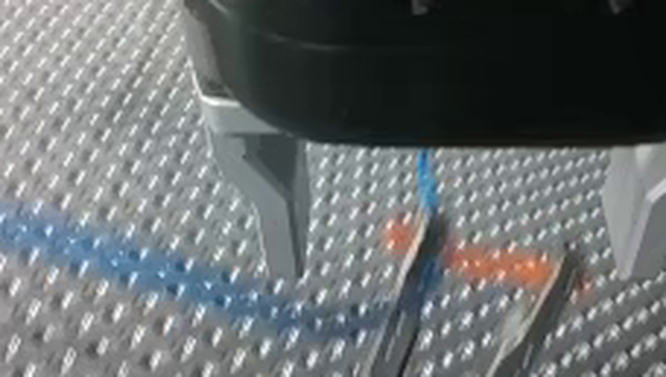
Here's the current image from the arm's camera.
1. The surface at (x=287, y=331) — depth? [inches] Return JSON.
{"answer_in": 14.9}
2. Of the surface at (x=89, y=39) and the surface at (x=664, y=352), which is a longer way from the camera? Return JSON.
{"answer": "surface at (x=89, y=39)"}
3. Would you say the surface at (x=118, y=311) or the surface at (x=103, y=83) is farther from the camera? Return JSON.
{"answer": "surface at (x=103, y=83)"}
4. What's the z-distance of the surface at (x=632, y=328) from the camera? [inches] Return JSON.
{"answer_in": 17.5}
